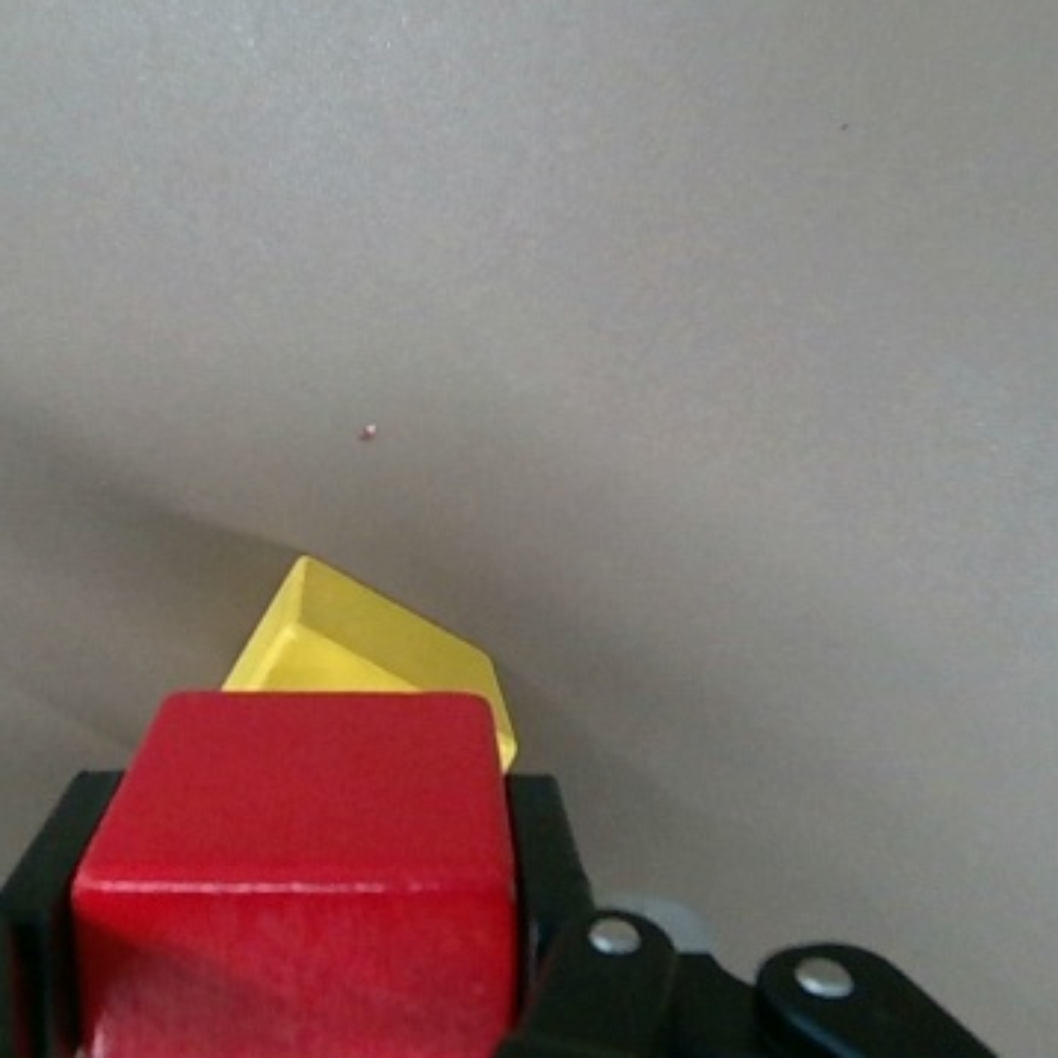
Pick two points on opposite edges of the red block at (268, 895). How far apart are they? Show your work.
True size ~ 4.8 cm
Edge pixels: (75, 895), (512, 895)
Size in pixels = 512 - 75 = 437 px
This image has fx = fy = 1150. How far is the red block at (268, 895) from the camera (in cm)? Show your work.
Distance from the camera = focal length * true size / size in pixels = 1150 * 4.8 / 437 = 12.6 cm
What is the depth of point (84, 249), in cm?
24.1
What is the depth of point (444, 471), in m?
0.249
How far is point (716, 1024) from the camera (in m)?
0.108
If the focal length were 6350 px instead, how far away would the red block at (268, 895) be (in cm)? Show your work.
Distance from the camera = focal length * true size / size in pixels = 6350 * 4.8 / 437 = 69.7 cm
